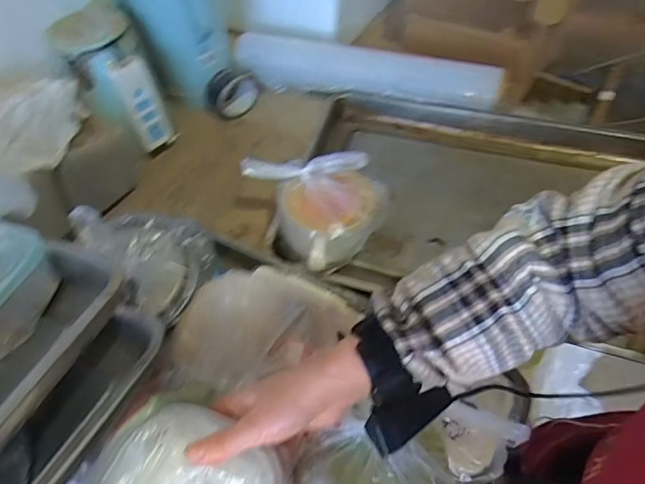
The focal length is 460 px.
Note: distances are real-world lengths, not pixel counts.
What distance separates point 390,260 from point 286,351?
27.9cm

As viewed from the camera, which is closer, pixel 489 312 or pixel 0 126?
pixel 489 312

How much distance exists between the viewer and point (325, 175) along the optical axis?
0.650 m

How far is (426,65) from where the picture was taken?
0.833 m

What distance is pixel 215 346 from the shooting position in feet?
1.696

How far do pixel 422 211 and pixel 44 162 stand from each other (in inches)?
22.24

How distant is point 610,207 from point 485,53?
0.807 m

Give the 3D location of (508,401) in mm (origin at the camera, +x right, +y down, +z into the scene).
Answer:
(210, 180, 522)

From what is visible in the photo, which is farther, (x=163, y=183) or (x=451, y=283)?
(x=163, y=183)

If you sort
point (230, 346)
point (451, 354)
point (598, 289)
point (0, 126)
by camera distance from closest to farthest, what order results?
point (598, 289), point (451, 354), point (230, 346), point (0, 126)

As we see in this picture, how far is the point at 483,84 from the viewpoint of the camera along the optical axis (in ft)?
2.618

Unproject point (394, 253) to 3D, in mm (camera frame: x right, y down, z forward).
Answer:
(113, 17, 725)

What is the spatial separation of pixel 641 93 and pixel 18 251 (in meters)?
1.986

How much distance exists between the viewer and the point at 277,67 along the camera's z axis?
2.955 ft

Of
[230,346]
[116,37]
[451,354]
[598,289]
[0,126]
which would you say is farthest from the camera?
[116,37]

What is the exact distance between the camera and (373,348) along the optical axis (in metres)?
0.357

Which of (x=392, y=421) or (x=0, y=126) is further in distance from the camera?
(x=0, y=126)

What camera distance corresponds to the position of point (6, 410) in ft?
1.080

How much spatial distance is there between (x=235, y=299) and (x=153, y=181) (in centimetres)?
47.3

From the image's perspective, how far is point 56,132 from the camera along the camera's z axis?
663mm

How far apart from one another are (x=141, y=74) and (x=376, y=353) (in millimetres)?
631

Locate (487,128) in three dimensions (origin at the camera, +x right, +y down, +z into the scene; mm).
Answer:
(287, -198, 808)

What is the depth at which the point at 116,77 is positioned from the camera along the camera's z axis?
2.399ft
